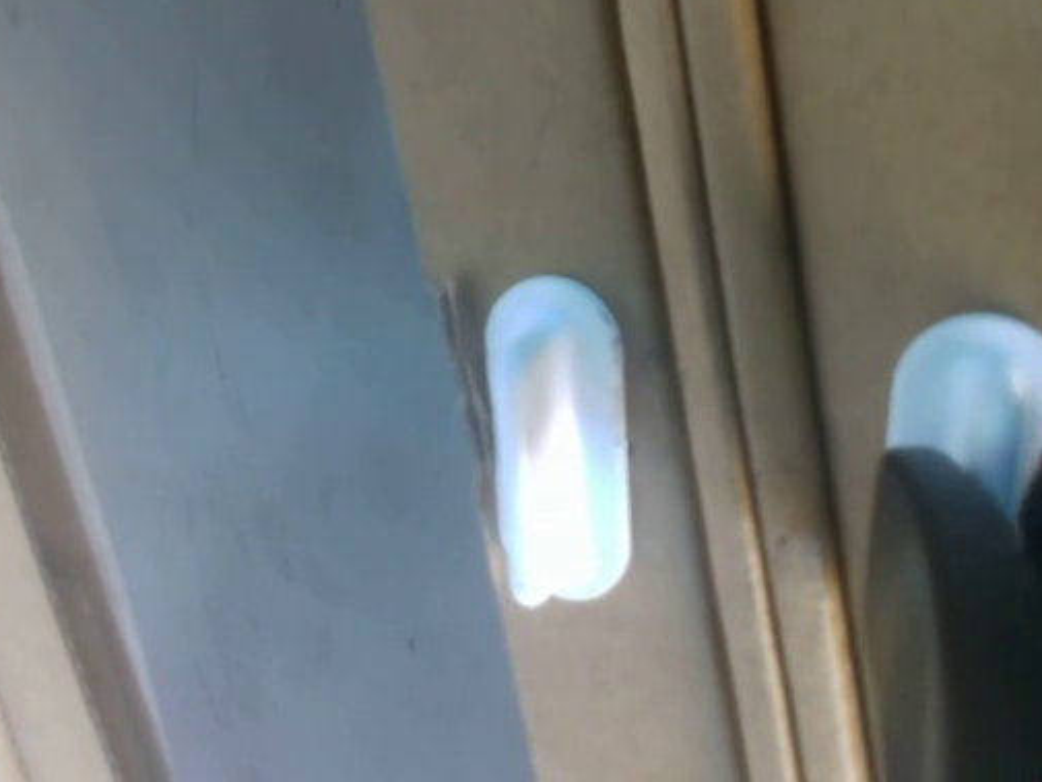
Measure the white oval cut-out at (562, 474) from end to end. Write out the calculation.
Physical span ≈ 3.8 cm
Edge pixels: (548, 275), (571, 598)
Span in the image = √((571 - 548)² + (598 - 275)²) = 324 px
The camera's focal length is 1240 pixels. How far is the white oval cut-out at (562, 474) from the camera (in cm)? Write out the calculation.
Distance from the camera = focal length × physical span / span in the image = 1240 × 3.8 / 324 = 14.5 cm
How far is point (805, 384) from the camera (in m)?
0.127
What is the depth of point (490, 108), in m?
0.131
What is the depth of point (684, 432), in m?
0.135
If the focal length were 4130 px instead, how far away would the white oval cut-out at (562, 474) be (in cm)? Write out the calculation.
Distance from the camera = focal length × physical span / span in the image = 4130 × 3.8 / 324 = 48.4 cm
